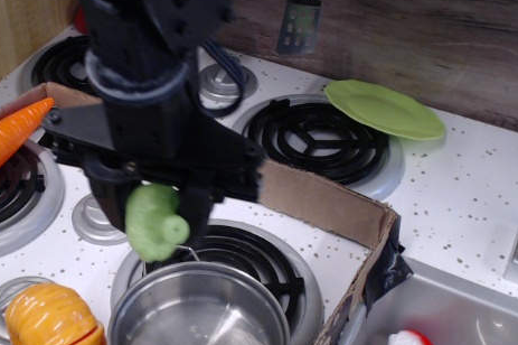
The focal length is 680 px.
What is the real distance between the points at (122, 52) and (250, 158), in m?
0.075
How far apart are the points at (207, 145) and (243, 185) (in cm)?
2.5
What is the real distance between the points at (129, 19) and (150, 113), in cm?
5.0
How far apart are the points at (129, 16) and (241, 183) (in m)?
0.104
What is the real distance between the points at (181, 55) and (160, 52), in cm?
0.8
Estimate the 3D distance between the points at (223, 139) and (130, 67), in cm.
6.3
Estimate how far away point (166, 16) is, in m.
0.226
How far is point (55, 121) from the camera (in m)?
0.310
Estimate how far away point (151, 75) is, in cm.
25.3
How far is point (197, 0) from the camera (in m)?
0.236
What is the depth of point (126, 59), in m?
0.248
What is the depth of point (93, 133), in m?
0.304
